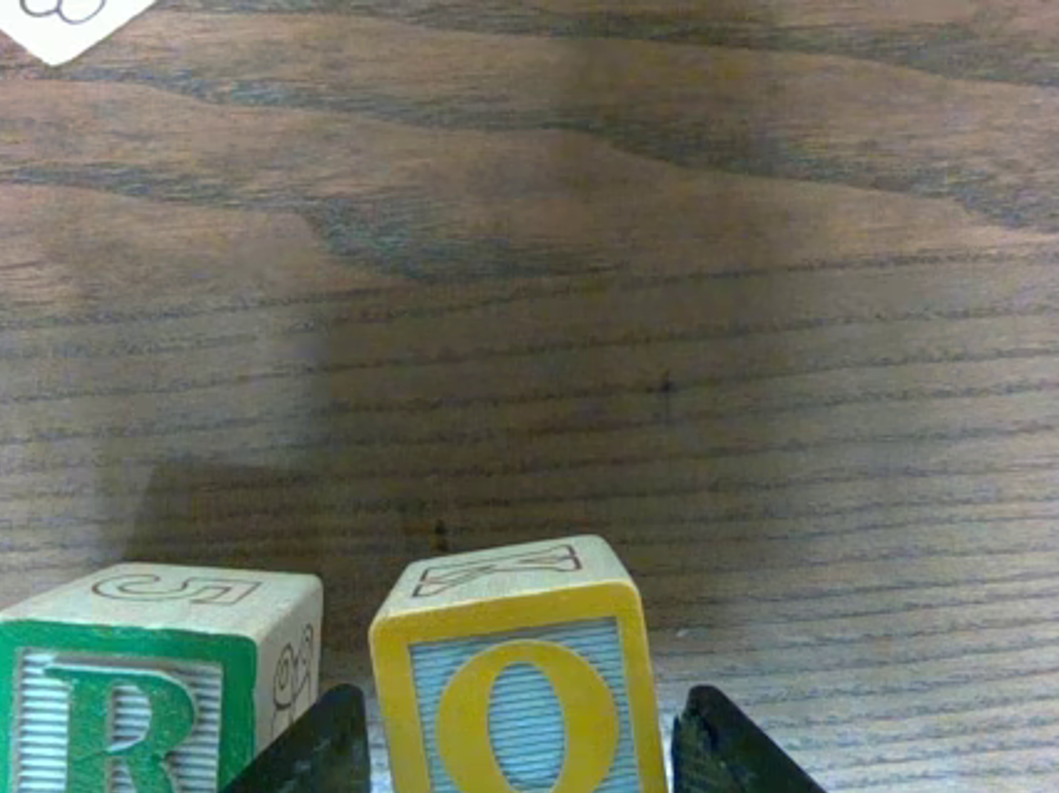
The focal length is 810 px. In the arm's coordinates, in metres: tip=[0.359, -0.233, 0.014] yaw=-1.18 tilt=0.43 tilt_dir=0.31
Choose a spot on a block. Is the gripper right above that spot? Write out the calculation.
Block: at (513, 667)
Going straight down, the gripper lands at: (507, 734)
Gap right in the picture ≈ 0.000 m
Gap up in the picture ≈ 0.011 m
Picture right, in the arm's axes = (cos(yaw), sin(yaw)) = (cos(-1.18), sin(-1.18)) = (0.381, -0.925)
Picture up, in the arm's axes = (-sin(yaw), cos(yaw)) = (0.925, 0.381)
Move = gap right × picture right + gap up × picture up = 0.000 × (0.381, -0.925) + 0.011 × (0.925, 0.381) = (0.010, 0.004) m
Goal = tip + move = (0.359, -0.233) + (0.010, 0.004) = (0.369, -0.229) m
Length of the move = √(0.010² + 0.004²) = 0.011 m
Lined up (within 0.02 m)? 0.011 < 0.02, so yes
